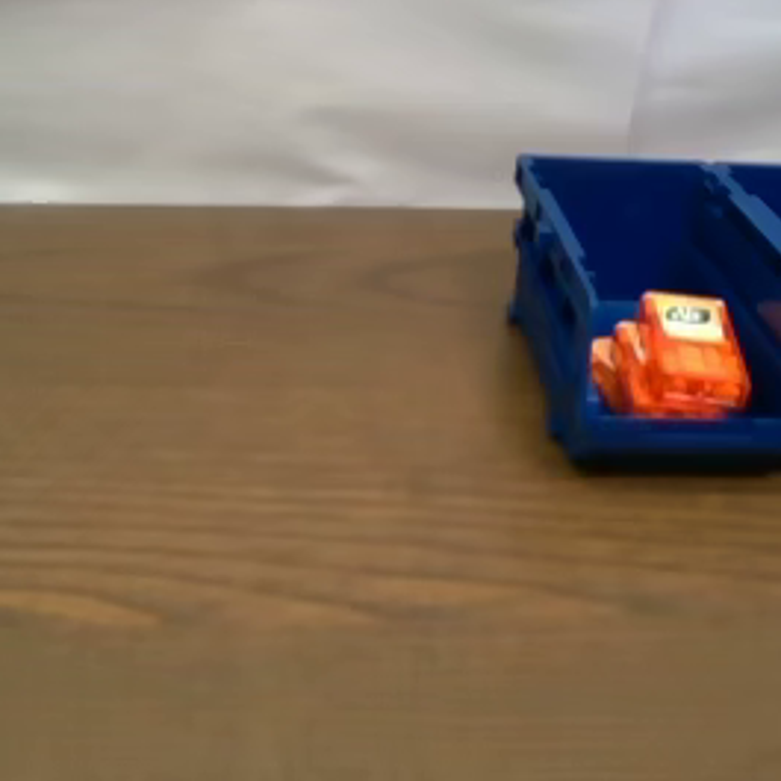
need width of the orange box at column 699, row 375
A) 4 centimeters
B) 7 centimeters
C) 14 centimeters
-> A
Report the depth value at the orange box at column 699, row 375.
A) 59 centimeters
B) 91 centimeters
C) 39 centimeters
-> C
